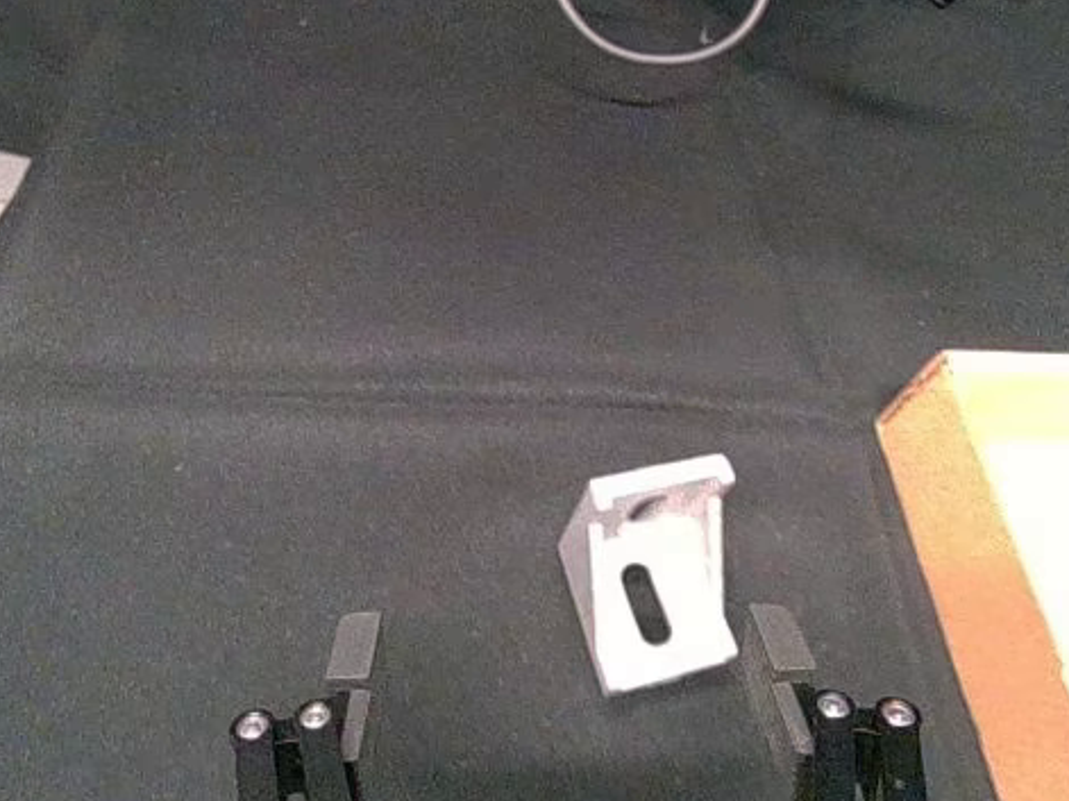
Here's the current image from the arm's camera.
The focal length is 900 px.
- the bracket grip opening (cm): 3.9
- depth reading for the bracket (cm): 22.9
